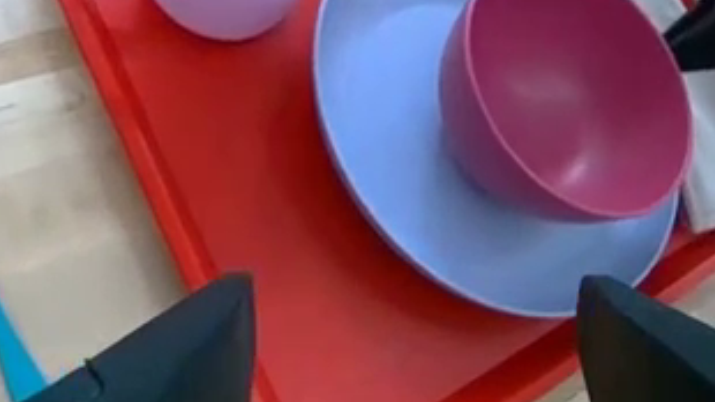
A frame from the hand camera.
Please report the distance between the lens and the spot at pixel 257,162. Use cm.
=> 39 centimetres
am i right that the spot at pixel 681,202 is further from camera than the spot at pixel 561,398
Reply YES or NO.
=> YES
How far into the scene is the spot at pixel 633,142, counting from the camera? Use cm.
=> 43 centimetres
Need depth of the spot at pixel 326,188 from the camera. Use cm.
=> 40 centimetres
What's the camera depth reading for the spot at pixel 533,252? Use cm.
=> 44 centimetres
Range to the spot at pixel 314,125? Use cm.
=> 41 centimetres
